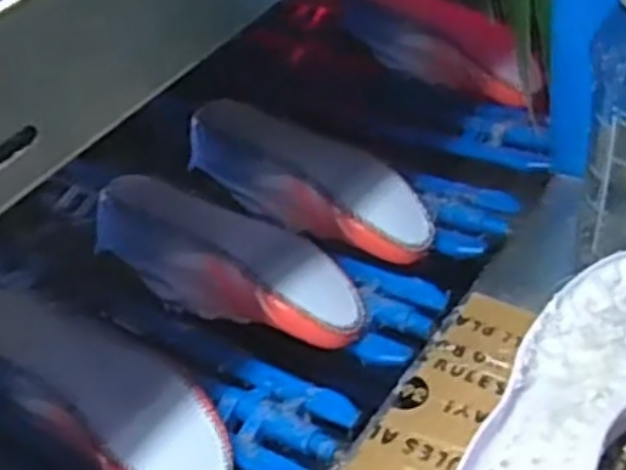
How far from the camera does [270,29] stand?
108.5 cm

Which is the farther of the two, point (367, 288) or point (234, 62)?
point (234, 62)

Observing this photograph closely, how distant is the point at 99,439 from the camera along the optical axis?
66.2cm

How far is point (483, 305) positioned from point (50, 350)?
1.129 feet

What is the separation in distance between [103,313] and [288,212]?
7.70 inches

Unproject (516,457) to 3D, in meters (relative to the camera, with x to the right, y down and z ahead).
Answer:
(0.138, 0.151, 0.582)

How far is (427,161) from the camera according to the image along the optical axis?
1046 mm

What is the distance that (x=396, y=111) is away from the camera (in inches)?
40.98

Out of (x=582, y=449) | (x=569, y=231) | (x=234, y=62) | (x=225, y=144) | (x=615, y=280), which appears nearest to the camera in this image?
(x=582, y=449)

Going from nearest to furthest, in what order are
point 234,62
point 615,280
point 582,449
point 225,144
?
point 582,449 < point 615,280 < point 225,144 < point 234,62

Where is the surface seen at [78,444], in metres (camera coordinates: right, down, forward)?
(-0.179, 0.161, 0.684)

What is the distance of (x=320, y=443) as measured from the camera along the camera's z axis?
2.242ft

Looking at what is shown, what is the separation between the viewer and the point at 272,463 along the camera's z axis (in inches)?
26.87

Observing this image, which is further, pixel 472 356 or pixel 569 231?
pixel 569 231

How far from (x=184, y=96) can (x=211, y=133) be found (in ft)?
0.799

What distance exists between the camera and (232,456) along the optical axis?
683 millimetres

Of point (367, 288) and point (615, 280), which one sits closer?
point (615, 280)

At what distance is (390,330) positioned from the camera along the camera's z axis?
77.3 centimetres

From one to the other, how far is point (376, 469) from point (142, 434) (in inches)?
7.11

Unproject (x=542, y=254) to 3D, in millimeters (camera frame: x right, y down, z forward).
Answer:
(199, 17, 750)

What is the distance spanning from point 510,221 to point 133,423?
39.6cm

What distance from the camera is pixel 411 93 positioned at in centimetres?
102.4

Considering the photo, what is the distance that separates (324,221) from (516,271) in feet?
0.621
